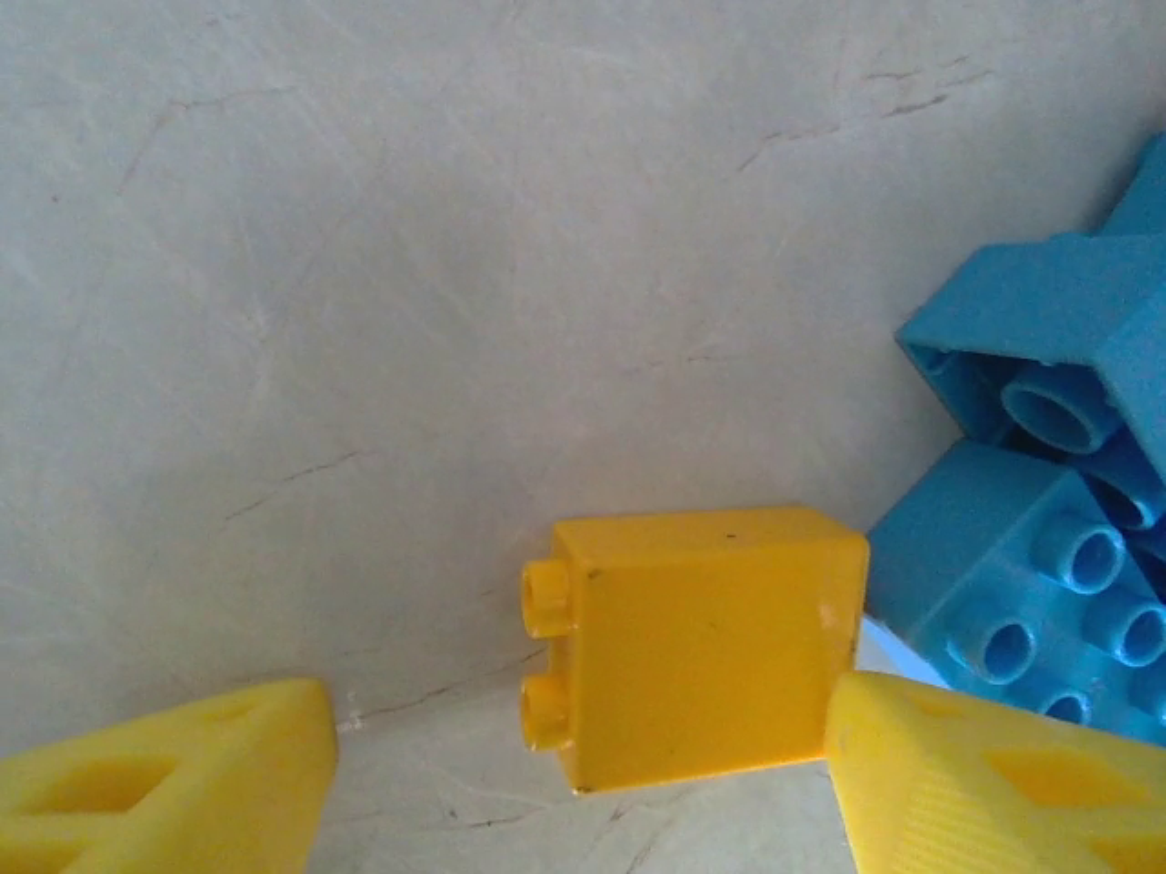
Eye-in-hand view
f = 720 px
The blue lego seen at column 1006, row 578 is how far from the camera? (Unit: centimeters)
9
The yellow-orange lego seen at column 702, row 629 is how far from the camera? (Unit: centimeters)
9
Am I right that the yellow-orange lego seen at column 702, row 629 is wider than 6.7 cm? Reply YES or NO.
NO
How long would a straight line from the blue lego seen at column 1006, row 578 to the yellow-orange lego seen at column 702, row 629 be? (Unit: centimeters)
4
